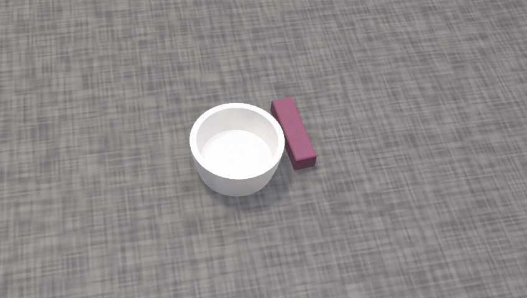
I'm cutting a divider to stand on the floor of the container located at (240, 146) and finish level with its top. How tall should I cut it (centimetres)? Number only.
2.1
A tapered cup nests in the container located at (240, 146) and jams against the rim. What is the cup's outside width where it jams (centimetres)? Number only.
5.4
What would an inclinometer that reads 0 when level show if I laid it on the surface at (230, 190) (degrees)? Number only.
79
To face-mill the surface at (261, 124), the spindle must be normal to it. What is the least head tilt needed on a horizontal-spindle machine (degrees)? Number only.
8
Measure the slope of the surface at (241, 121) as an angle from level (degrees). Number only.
81
